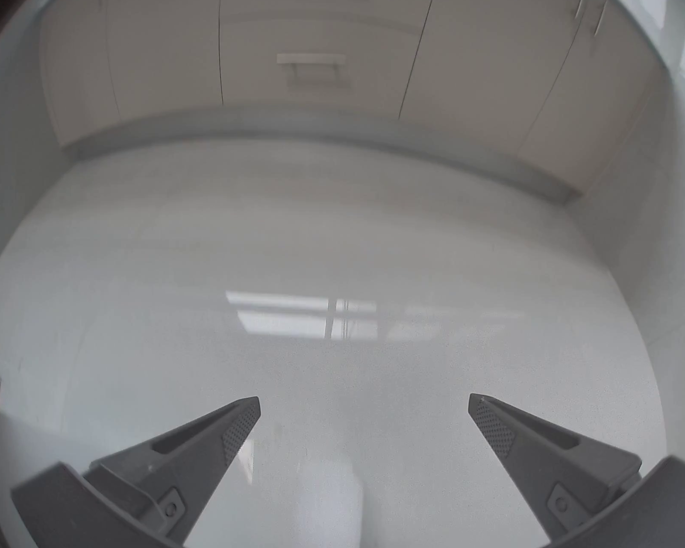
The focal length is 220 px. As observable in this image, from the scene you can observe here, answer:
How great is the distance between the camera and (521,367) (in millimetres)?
236

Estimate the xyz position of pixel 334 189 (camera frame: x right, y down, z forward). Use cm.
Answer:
(-1.7, -17.0, 43.2)

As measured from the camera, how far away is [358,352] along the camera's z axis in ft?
0.777

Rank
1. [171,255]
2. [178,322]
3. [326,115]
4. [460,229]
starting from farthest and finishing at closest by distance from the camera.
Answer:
1. [326,115]
2. [460,229]
3. [171,255]
4. [178,322]

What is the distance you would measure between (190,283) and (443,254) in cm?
38.8

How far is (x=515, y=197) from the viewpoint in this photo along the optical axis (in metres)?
0.588

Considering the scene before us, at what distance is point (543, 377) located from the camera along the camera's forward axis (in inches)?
8.94

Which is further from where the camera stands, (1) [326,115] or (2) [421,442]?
(1) [326,115]

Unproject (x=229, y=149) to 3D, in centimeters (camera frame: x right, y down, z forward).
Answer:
(-30.1, -32.9, 51.5)

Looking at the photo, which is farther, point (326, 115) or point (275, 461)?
point (326, 115)

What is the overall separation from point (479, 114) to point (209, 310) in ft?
2.348

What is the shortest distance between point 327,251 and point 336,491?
290 mm

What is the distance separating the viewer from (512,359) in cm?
24.4

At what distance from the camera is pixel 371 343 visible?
0.801ft

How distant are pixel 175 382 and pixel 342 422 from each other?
182mm

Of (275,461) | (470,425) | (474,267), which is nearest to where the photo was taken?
(275,461)

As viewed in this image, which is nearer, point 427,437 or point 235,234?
point 427,437

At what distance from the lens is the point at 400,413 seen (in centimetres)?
19.8

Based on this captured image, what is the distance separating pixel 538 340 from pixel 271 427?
396 millimetres

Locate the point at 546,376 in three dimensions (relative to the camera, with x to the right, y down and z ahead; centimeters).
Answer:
(30.2, 14.9, 22.8)

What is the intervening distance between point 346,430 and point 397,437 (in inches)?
2.06

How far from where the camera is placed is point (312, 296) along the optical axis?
274mm

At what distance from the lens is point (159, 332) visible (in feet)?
0.716
